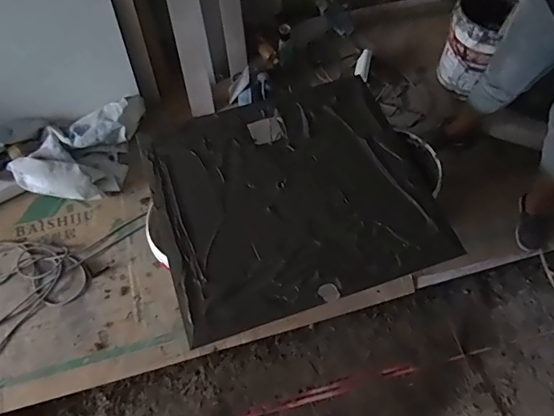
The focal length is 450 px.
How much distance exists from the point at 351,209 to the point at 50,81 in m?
1.659

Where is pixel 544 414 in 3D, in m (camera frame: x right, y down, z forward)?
(0.938, 0.723, 1.587)

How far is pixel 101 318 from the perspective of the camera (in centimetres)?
165.1

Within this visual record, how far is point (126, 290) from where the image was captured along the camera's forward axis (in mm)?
1697

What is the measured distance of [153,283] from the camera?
171.3 cm

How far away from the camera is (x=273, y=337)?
1.667 meters

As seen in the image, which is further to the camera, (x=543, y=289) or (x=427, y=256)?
(x=543, y=289)

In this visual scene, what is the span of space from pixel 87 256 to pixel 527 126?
186.2 centimetres

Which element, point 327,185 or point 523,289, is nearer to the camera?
point 327,185

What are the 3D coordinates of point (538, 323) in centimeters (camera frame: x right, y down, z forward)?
(98.7, 43.6, 171.1)

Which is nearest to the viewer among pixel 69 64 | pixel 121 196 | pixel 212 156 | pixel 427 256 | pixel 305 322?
pixel 427 256

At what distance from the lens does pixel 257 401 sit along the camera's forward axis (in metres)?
1.587

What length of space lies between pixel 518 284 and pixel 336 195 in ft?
2.920

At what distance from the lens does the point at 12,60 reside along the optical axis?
206.8 centimetres

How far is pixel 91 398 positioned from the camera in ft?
5.182

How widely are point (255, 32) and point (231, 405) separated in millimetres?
1727

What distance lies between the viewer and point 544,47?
1305mm

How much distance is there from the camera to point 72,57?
220.6cm

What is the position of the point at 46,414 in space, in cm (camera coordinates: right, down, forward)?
(-78.8, 70.6, 154.8)

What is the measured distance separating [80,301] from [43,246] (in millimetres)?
309

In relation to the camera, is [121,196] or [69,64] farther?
[69,64]

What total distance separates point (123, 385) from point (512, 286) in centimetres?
149.8

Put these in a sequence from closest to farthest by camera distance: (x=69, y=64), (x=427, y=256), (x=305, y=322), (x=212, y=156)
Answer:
1. (x=427, y=256)
2. (x=212, y=156)
3. (x=305, y=322)
4. (x=69, y=64)
